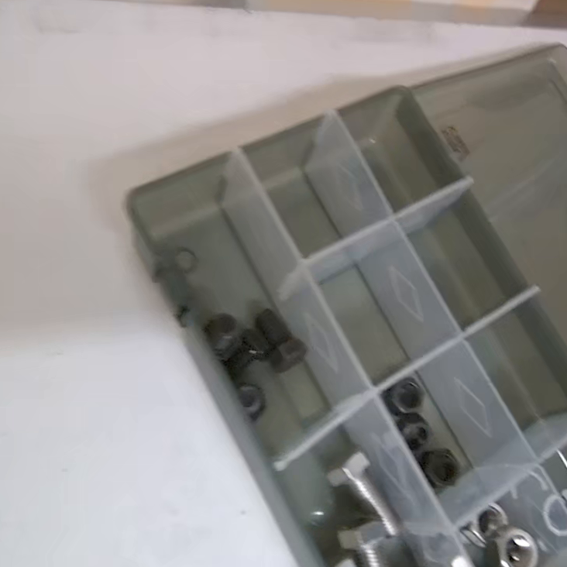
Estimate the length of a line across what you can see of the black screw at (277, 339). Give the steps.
Real span ~ 3.6 cm
Edge pixels: (260, 313), (295, 365)
Span in pixels = sqrt((295 - 260)**2 + (365 - 313)**2) = 63 px
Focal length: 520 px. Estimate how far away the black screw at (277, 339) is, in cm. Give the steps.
Depth = focal length * real span / span in pixels = 520 * 3.6 / 63 = 29.7 cm
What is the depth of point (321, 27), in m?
0.395
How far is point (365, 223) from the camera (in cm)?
31.6
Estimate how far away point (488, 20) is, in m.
0.453
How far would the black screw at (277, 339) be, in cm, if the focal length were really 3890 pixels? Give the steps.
Depth = focal length * real span / span in pixels = 3890 * 3.6 / 63 = 222.3 cm
